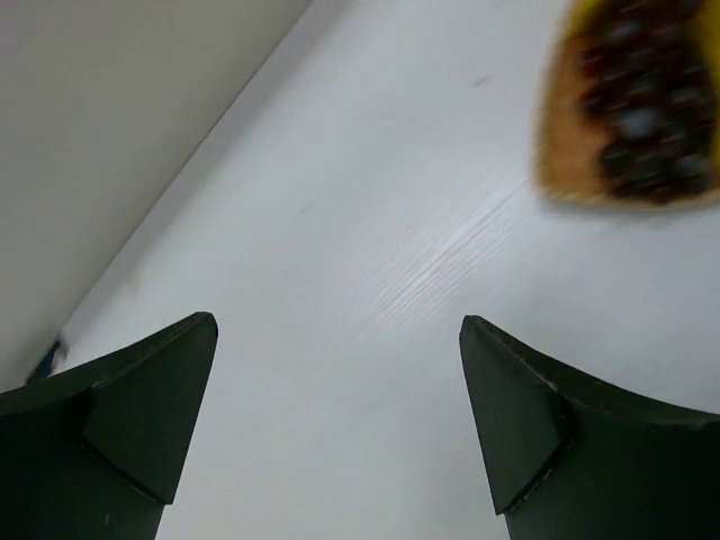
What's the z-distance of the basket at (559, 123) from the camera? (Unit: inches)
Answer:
I'd estimate 13.6in.
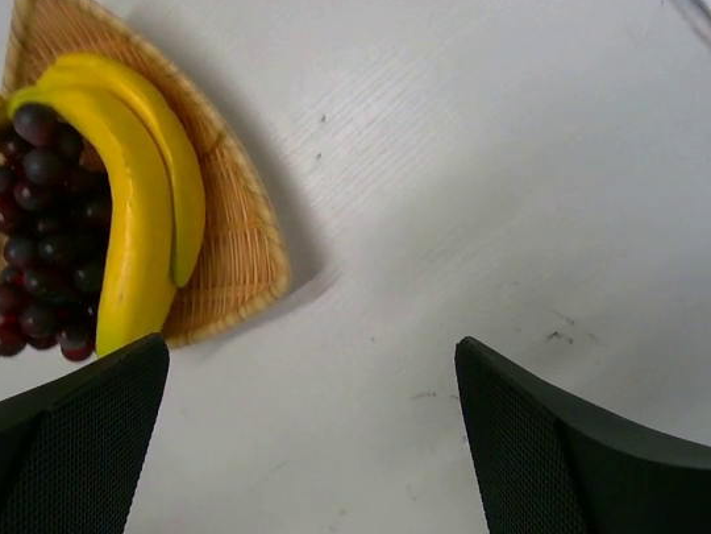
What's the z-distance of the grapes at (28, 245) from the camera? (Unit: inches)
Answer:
I'd estimate 11.1in.
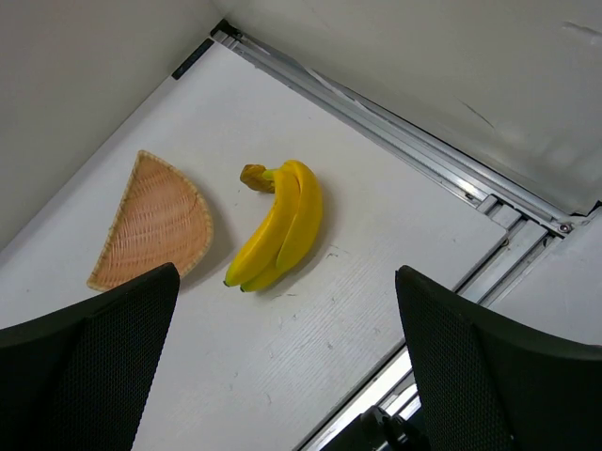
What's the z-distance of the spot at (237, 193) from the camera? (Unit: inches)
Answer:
I'd estimate 21.6in.
